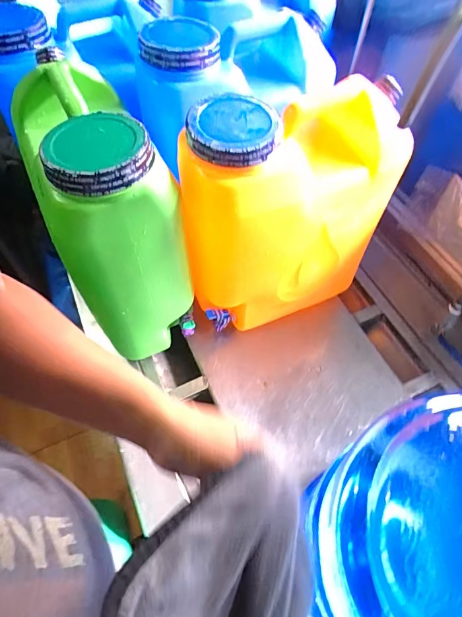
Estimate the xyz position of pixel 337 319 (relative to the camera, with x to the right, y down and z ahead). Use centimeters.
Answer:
(22.1, 2.3, 80.3)

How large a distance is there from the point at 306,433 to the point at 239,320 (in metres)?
0.243

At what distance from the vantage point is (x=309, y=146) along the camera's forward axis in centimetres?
57.5

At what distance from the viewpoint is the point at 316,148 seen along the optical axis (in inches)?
22.75

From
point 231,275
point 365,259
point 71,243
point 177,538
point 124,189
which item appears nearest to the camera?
point 177,538

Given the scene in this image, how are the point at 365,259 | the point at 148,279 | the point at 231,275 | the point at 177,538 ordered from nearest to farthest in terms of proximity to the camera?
the point at 177,538 → the point at 148,279 → the point at 231,275 → the point at 365,259

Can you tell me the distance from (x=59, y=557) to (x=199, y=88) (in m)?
0.599

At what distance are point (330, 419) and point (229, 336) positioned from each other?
10.26 inches

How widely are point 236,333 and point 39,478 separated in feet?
1.750

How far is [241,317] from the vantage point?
2.474 ft

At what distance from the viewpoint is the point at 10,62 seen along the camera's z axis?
60.9 centimetres

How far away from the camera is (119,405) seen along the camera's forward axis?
332 mm

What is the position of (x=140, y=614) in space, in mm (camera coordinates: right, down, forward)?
(-48, 163, 206)

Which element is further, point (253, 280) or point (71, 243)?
point (253, 280)

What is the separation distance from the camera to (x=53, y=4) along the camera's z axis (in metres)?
0.785

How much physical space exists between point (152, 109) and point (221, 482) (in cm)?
60.7

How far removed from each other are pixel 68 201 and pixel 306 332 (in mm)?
533

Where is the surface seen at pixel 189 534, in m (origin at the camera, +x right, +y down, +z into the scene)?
(-0.027, 0.146, 0.251)

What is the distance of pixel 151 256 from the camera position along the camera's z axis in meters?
0.522

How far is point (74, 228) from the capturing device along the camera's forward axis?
45.9cm

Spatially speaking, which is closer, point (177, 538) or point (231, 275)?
point (177, 538)

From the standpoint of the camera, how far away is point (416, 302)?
3.130 ft
